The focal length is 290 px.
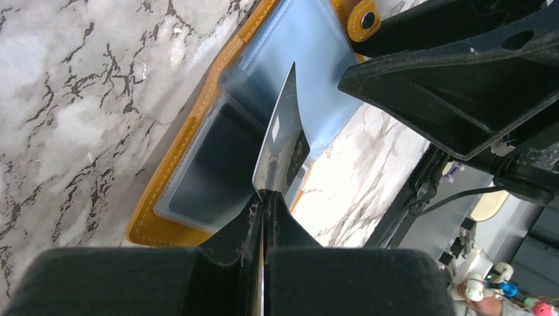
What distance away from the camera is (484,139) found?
0.460ft

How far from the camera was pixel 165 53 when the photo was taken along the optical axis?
11.5cm

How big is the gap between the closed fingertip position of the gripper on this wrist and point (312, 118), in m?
0.06

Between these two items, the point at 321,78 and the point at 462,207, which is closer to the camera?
the point at 321,78

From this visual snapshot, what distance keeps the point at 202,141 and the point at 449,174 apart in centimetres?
43.9

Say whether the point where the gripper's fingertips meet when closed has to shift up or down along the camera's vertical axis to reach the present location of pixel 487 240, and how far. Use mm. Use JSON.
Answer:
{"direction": "down", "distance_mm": 507}

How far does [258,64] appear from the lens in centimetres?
13.5

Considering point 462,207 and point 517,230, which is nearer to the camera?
point 462,207

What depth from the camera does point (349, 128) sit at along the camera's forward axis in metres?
0.22

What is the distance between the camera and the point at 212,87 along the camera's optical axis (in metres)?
0.13

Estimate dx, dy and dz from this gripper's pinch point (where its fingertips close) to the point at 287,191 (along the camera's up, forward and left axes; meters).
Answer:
(0.002, 0.012, -0.010)

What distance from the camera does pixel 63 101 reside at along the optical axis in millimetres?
99

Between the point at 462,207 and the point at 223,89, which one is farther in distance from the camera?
the point at 462,207

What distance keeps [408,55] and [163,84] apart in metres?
0.11

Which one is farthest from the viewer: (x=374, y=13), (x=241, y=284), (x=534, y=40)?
(x=374, y=13)

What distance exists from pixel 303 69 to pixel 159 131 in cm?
8.0

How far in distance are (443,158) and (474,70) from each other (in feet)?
0.99

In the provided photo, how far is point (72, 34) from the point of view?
0.09 metres

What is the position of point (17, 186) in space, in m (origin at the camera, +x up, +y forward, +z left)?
(-0.009, 0.100, 0.093)

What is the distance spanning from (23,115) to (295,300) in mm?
112

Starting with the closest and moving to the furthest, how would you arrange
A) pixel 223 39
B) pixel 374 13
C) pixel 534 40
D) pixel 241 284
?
pixel 241 284
pixel 534 40
pixel 223 39
pixel 374 13

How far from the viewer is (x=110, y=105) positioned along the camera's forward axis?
0.357 feet

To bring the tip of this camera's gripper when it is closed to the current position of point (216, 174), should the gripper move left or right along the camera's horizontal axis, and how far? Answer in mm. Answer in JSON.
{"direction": "left", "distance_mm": 26}

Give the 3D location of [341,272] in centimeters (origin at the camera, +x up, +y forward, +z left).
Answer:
(-1.2, 3.2, -0.7)

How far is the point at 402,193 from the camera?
369 mm

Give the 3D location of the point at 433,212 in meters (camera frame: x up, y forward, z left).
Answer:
(-0.093, 0.507, -0.271)

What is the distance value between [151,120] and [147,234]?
0.05m
